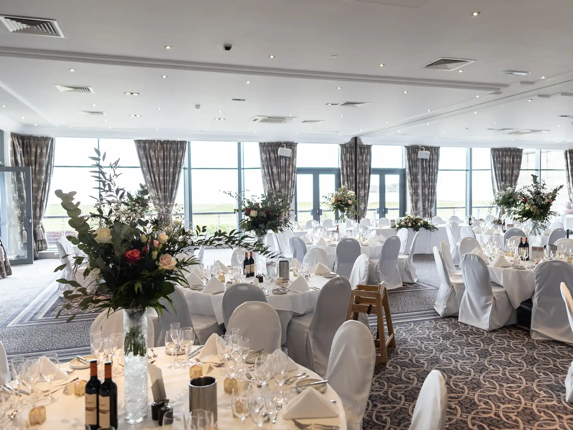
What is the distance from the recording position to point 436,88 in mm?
8189

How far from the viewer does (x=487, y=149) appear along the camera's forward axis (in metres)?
17.9

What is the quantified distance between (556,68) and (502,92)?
1595 mm

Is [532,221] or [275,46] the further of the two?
[532,221]

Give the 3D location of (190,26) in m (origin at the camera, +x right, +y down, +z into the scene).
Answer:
(-1.06, -2.09, 5.26)

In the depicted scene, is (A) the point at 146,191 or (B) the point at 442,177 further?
(B) the point at 442,177

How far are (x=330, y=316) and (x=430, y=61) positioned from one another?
166 inches

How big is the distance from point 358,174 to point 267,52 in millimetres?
10029

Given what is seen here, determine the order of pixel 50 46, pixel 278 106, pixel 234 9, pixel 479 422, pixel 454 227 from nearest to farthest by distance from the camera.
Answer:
pixel 479 422
pixel 234 9
pixel 50 46
pixel 278 106
pixel 454 227

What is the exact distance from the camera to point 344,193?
459 inches

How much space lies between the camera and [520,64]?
6888mm

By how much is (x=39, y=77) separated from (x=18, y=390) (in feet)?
20.5

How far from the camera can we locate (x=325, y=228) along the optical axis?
10666mm

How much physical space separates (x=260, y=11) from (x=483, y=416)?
4.27m

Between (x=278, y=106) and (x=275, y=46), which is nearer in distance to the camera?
(x=275, y=46)

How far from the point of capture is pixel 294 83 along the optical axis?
7772 millimetres

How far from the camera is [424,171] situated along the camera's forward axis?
16.7m

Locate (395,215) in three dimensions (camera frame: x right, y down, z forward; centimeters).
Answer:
(390, 2, 1684)

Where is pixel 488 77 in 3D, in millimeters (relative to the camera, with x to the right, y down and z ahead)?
(3322, -2262, 7726)

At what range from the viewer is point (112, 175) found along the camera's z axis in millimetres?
2116

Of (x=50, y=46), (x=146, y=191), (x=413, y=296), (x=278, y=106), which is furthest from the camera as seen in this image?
(x=278, y=106)

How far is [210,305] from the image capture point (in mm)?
4980

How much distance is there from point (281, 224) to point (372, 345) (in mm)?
4016
